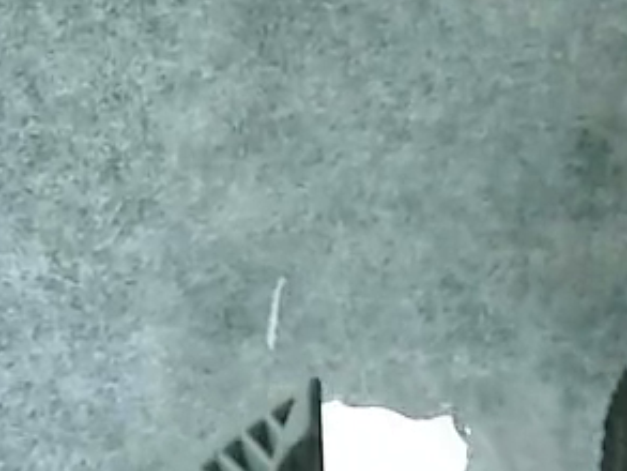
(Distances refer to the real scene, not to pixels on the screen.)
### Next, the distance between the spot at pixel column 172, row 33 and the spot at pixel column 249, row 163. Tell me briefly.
It's about 2.9cm.

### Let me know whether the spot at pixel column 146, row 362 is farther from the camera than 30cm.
No

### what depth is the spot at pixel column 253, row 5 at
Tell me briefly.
About 18.6cm.

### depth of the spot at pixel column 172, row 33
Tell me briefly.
About 19.0cm.

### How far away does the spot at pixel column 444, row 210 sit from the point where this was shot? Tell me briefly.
Looks like 17.8cm.

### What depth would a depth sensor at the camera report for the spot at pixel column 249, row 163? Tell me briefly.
Its depth is about 18.8cm.

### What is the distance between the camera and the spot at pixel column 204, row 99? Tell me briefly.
Close to 19.0cm.

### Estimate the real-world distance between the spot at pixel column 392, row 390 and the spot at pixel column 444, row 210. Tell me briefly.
It comes to 3.6cm.

